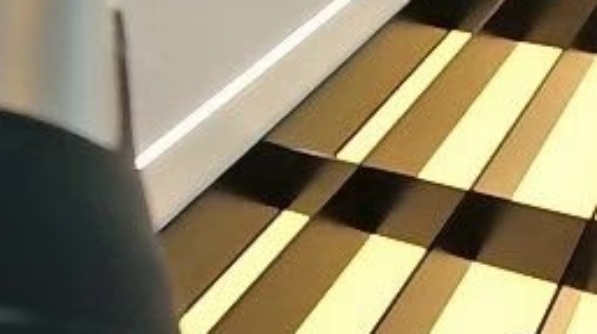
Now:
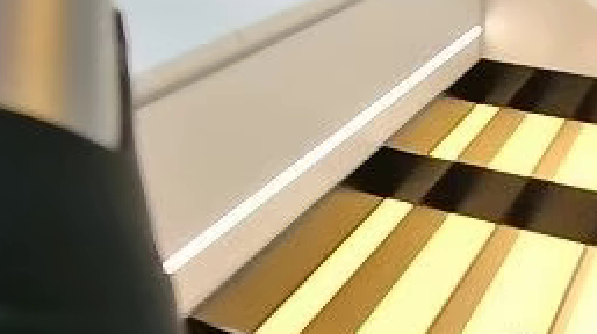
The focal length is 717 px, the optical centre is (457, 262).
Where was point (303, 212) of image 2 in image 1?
[365, 41]
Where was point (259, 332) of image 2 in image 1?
[329, 158]
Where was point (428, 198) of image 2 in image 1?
[495, 26]
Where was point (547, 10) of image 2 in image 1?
out of view
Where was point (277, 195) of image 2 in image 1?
[338, 19]
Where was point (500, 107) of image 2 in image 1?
out of view
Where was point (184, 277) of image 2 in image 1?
[252, 100]
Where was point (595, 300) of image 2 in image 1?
out of view
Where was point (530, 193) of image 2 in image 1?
out of view
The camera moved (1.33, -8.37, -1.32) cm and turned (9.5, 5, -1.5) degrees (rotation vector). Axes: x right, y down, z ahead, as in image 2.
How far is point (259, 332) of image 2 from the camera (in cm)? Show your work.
In image 1: (329, 158)
Lens distortion: small
Without the rotation = (329, 158) rotated by (-9.5, -5, 1.5) degrees = (266, 273)
Shift in y = 273 - 332 = -59 px
Pixels from centre = 273 - 262 = 11 px
Depth = (focal length * move down - pixels from centre * move ahead) / shift = (717 * (-8.37) - 11 * (-1.32)) / (-59) = (-6001.29 - (-14.52)) / (-59) = -5986.77 / (-59) = 101.5 cm
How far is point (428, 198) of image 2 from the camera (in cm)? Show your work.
In image 1: (495, 26)
Lens distortion: small
Without the rotation = (495, 26) rotated by (-9.5, -5, 1.5) degrees = (436, 152)
Shift in y = 152 - 198 = -46 px
Pixels from centre = 152 - 262 = -110 px
Depth = (focal length * move down - pixels from centre * move ahead) / shift = (717 * (-8.37) - (-110) * (-1.32)) / (-46) = (-6001.29 - 145.2) / (-46) = -6146.49 / (-46) = 133.6 cm
